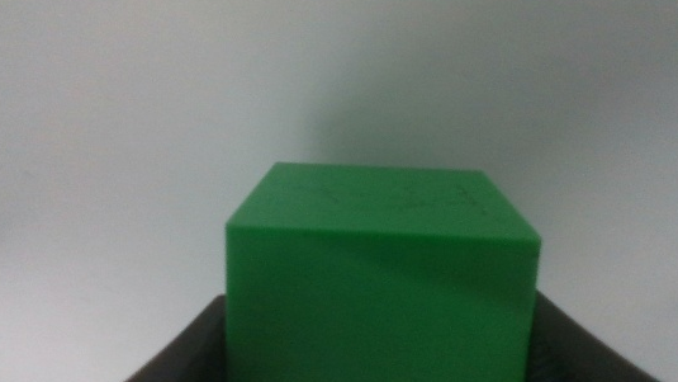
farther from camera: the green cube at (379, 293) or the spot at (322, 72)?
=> spot at (322, 72)
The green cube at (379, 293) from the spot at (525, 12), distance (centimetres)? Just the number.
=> 8.5
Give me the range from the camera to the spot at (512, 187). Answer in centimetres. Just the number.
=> 15.6
